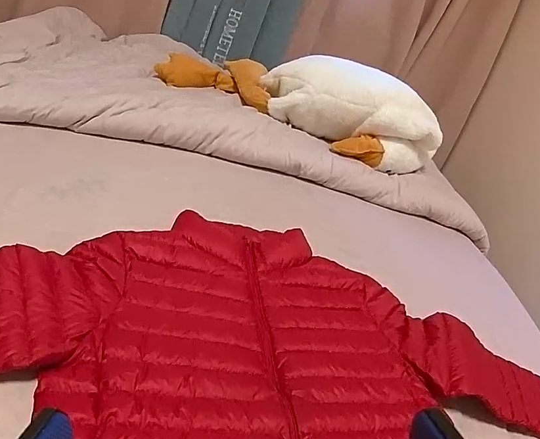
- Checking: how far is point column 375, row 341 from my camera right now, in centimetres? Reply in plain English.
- Somewhere near 46 cm.
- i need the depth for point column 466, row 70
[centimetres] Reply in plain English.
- Roughly 151 cm from the viewpoint.
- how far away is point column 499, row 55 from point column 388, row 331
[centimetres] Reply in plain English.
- 160 cm or so.
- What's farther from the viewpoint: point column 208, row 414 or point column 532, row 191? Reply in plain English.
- Point column 532, row 191 sits farther back.
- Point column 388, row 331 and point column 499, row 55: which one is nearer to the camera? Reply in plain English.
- The nearer one is point column 388, row 331.
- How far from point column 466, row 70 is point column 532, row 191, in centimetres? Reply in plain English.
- Close to 60 cm.
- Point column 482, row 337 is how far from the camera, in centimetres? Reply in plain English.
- 61 cm.
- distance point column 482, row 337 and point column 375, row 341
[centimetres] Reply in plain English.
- My estimate is 29 cm.
